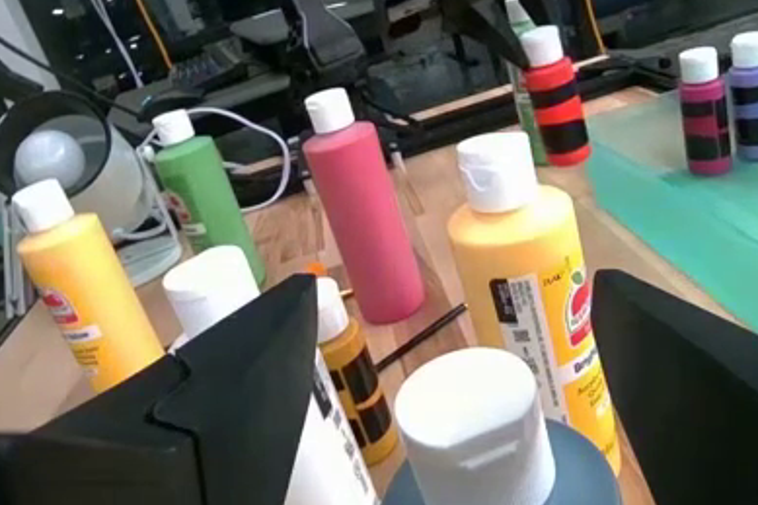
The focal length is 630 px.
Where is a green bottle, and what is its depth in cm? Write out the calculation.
Position in the image: (191, 176)
Edges: (178, 212), (232, 191)
Apparent size = sqrt((232 - 178)**2 + (212 - 191)**2) = 58 px
Physical size ~ 4.6 cm
Depth = focal length * physical size / apparent size = 630 * 4.6 / 58 = 50.0 cm
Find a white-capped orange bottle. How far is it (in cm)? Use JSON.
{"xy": [513, 227], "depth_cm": 22.7}
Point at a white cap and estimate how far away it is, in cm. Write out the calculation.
Position in the image: (468, 416)
Edges: (407, 458), (544, 426)
Apparent size = sqrt((544 - 407)**2 + (458 - 426)**2) = 141 px
Physical size ~ 2.5 cm
Depth = focal length * physical size / apparent size = 630 * 2.5 / 141 = 11.2 cm
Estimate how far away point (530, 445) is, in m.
0.111
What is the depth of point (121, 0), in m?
3.727
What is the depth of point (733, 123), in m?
0.535
